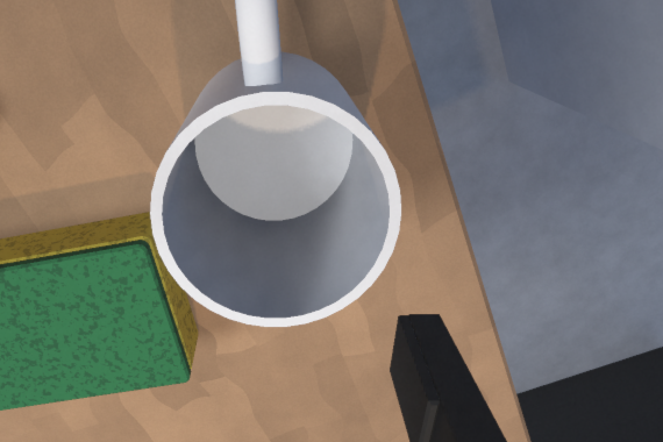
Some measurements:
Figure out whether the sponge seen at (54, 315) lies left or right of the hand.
left
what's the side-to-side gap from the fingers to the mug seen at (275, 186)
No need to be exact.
Close to 2 cm right.
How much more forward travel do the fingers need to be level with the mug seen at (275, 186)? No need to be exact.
Roughly 13 cm.
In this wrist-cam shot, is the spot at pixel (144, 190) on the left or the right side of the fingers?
Left, judging by the image.
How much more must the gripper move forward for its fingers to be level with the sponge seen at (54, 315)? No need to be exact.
Something like 9 cm.
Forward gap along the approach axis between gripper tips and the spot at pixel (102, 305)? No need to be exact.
The spot at pixel (102, 305) is 9 cm ahead.
